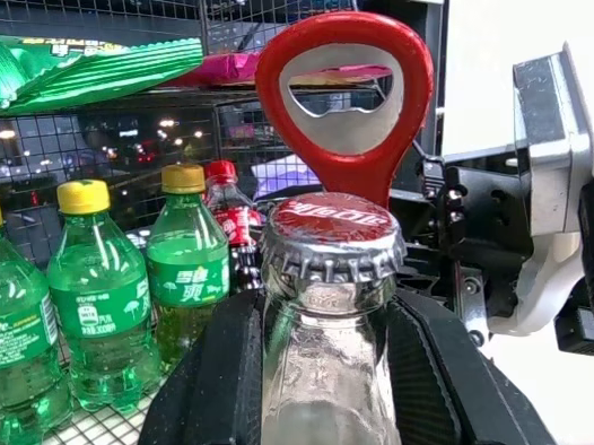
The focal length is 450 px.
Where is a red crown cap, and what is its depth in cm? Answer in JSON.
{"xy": [333, 227], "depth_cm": 9.4}
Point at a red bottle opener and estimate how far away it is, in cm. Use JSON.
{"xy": [357, 176], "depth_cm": 12.1}
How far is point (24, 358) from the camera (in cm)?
26.1
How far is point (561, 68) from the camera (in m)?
0.123
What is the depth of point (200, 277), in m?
0.328
